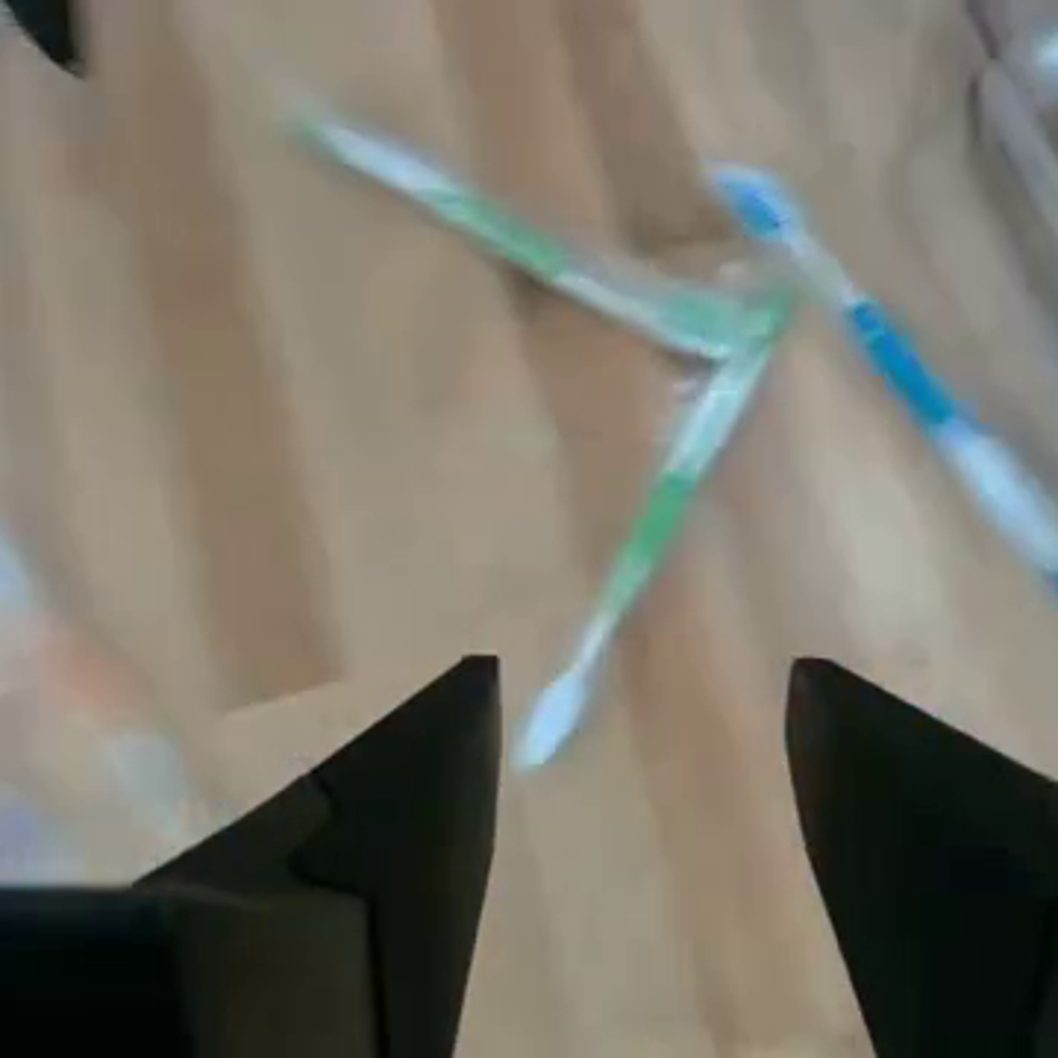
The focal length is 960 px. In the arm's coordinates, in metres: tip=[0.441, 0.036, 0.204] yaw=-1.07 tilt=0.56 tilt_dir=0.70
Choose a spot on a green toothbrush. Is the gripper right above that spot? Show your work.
Green toothbrush: at (650, 536)
Going straight down, the gripper lands at: (666, 711)
Gap right in the image ≈ -0.004 m
Gap up in the image ≈ 0.058 m
Image right, in the arm's axes = (cos(yaw), sin(yaw)) = (cos(-1.07), sin(-1.07)) = (0.480, -0.877)
Image up, in the arm's axes = (-sin(yaw), cos(yaw)) = (0.877, 0.480)
Move = gap right × image right + gap up × image up = -0.004 × (0.480, -0.877) + 0.058 × (0.877, 0.480) = (0.049, 0.031) m
Target = tip + move = (0.441, 0.036) + (0.049, 0.031) = (0.490, 0.067) m
Length of the move = √(0.049² + 0.031²) = 0.058 m
Lined up (within 0.02 m)? 0.058 ≥ 0.02, so no
